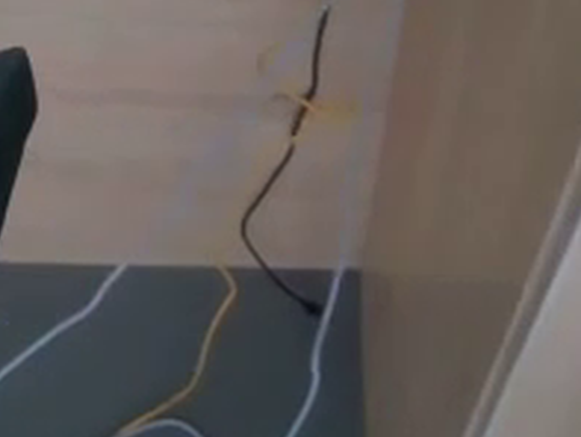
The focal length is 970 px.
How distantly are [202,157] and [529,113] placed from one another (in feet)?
2.181

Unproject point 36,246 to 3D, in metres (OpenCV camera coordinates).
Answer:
(-0.330, 0.035, 1.282)

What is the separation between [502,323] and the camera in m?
0.552

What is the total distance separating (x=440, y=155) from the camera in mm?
747

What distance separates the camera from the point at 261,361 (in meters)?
1.212

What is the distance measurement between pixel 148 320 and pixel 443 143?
23.87 inches

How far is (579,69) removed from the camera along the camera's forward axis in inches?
16.91

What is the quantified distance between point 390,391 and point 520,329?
46.8cm

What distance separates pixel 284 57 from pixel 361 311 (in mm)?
389

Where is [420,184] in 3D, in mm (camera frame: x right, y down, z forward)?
(108, -29, 837)

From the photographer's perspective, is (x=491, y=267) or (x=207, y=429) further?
(x=207, y=429)

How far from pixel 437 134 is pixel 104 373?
60.6 centimetres

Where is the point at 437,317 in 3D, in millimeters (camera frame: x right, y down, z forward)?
(109, 75, 749)

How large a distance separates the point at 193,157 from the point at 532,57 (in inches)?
26.54

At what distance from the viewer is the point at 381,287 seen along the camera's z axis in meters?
1.067

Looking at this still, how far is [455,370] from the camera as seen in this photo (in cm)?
67.0

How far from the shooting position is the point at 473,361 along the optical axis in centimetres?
61.8

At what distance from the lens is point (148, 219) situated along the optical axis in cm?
122.8

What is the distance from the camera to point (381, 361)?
3.472 ft
